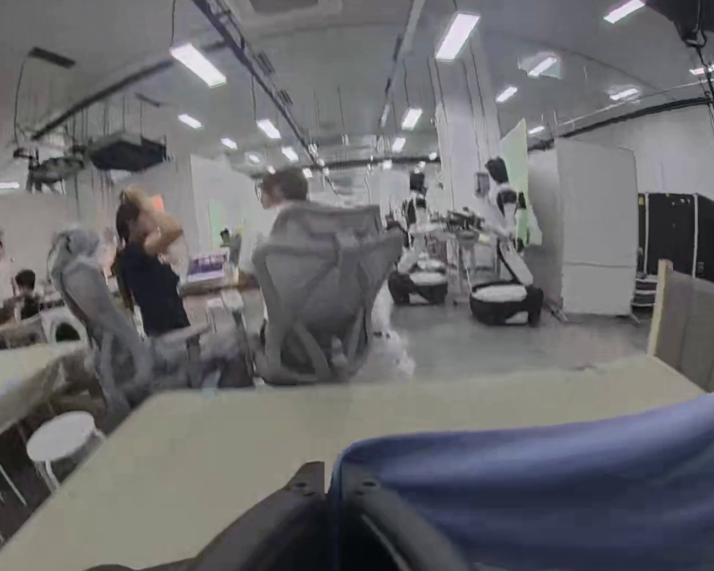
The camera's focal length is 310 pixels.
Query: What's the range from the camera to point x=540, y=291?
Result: 8.7 feet
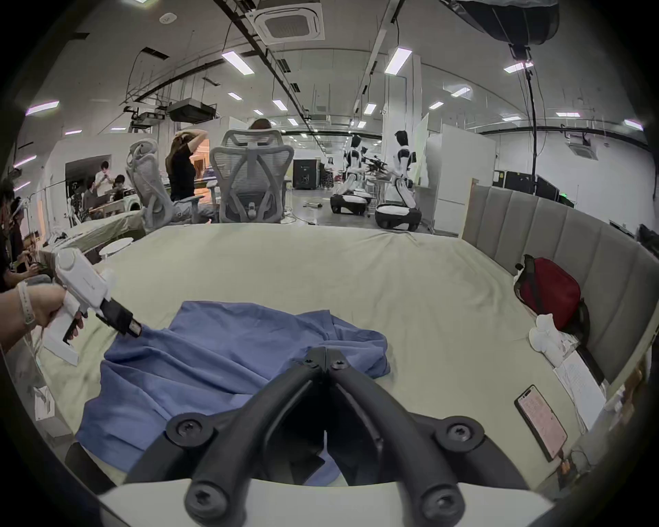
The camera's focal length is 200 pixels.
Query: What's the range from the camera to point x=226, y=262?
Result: 2.0 feet
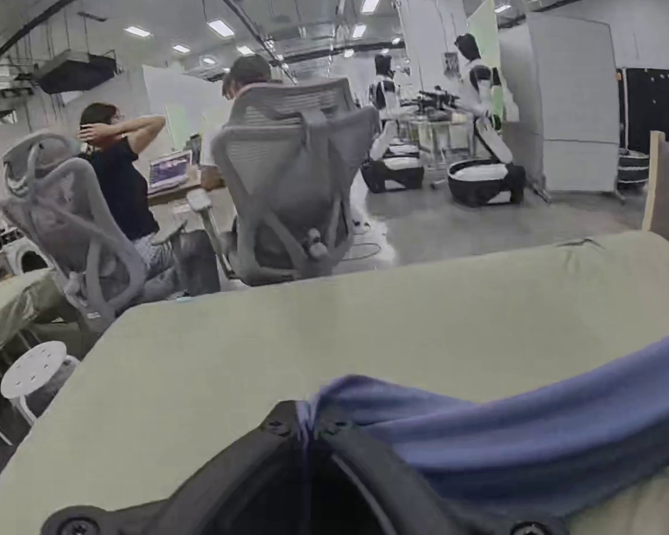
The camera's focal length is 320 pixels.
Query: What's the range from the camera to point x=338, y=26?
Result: 19.7 feet
